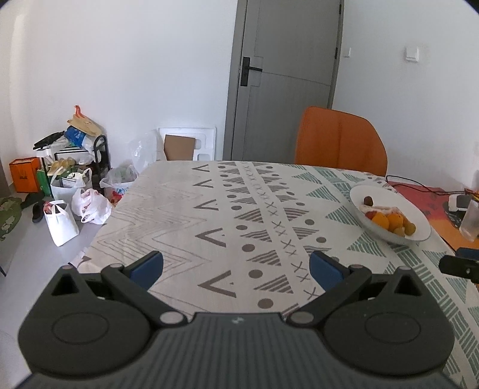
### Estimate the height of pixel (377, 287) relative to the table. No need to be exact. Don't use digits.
Sixteen centimetres.

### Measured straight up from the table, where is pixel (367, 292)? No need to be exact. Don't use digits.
Fifteen centimetres.

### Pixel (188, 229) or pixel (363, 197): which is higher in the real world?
Pixel (363, 197).

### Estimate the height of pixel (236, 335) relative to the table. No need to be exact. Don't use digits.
Sixteen centimetres.

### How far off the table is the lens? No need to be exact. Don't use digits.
Twenty-two centimetres.

